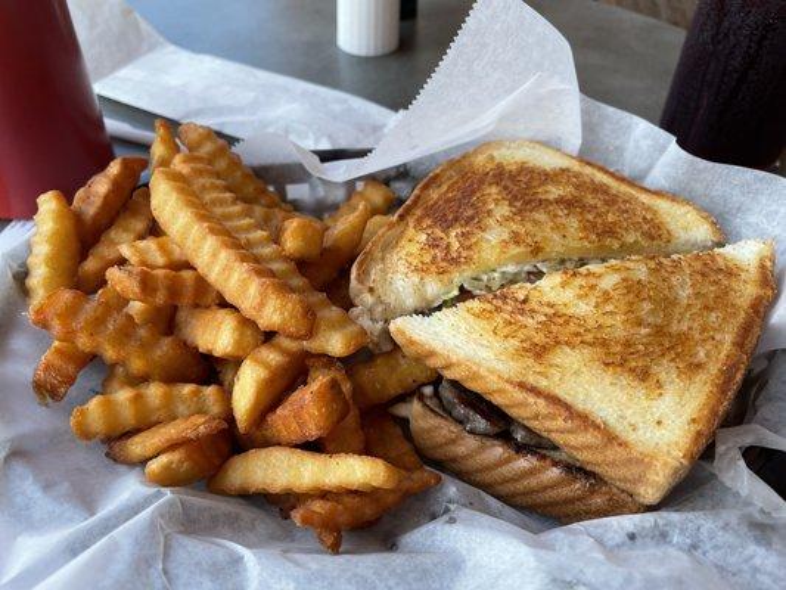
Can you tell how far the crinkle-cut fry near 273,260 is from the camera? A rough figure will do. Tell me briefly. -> Measured from the camera, the crinkle-cut fry near 273,260 is 42 centimetres away.
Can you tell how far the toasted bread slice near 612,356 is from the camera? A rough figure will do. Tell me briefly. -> Measured from the camera, the toasted bread slice near 612,356 is 42 centimetres away.
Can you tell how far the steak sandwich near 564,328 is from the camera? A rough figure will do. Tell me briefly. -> Measured from the camera, the steak sandwich near 564,328 is 43 centimetres away.
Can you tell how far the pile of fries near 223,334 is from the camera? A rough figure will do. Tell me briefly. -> Measured from the camera, the pile of fries near 223,334 is 40 centimetres away.
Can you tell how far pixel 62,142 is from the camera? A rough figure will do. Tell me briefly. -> Measured from the camera, pixel 62,142 is 51 centimetres away.
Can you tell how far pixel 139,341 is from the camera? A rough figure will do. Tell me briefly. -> Measured from the camera, pixel 139,341 is 41 centimetres away.
